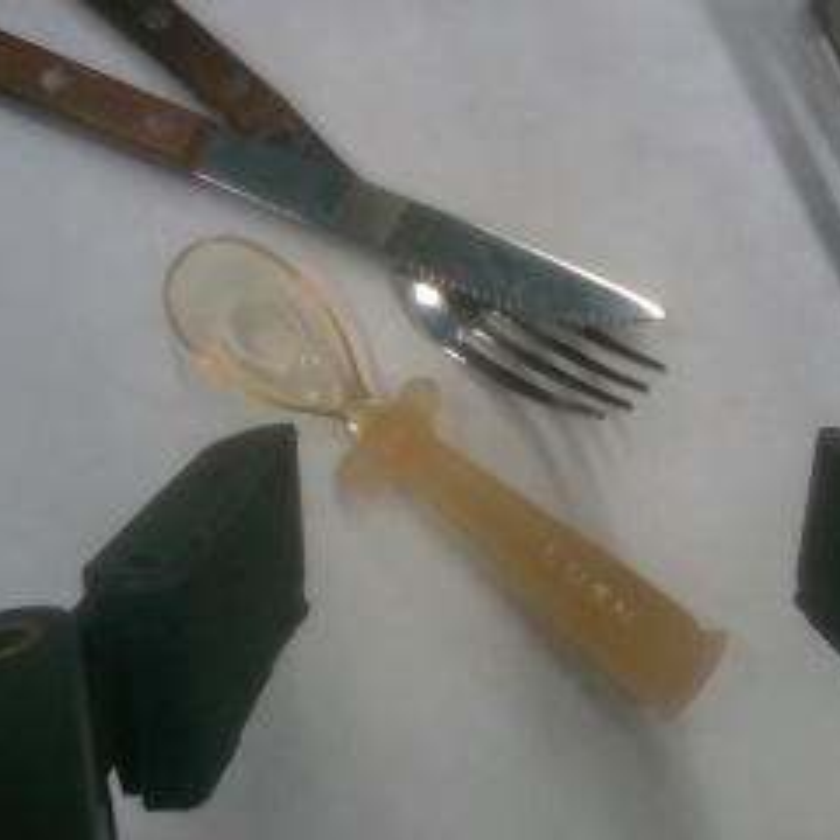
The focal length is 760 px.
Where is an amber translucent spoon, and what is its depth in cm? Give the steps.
Position in the image: (253, 316)
Opposite edges: (177, 259), (694, 687)
Size in pixels = √((694 − 177)² + (687 − 259)²) = 671 px
Real size ≈ 13.9 cm
Depth = focal length × real size ÷ size in pixels = 760 × 13.9 ÷ 671 = 15.7 cm
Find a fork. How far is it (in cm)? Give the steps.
Position in the image: (512, 344)
Opposite edges: (408, 313), (644, 390)
Size in pixels = √((644 − 408)² + (390 − 313)²) = 248 px
Real size ≈ 5.4 cm
Depth = focal length × real size ÷ size in pixels = 760 × 5.4 ÷ 248 = 16.5 cm
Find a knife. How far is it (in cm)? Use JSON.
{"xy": [491, 267], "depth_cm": 16.2}
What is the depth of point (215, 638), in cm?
7.1
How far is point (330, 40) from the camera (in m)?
0.185
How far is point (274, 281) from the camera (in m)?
0.169
